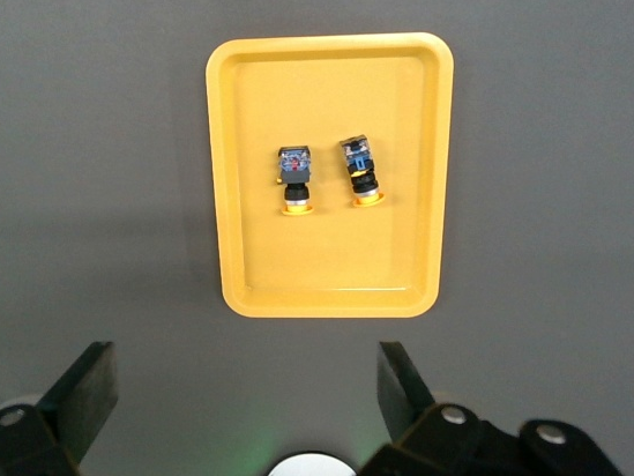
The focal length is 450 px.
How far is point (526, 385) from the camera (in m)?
0.600
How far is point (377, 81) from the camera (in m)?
0.506
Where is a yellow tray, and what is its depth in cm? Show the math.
Pixel: (265, 153)
Endpoints: (329, 36), (329, 317)
Size in pixels = 317 - 36 = 281 px
Real size ≈ 33.7 cm
Distance = focal length · real size / size in pixels = 450 · 33.7 / 281 = 54.0 cm
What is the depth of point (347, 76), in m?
0.506
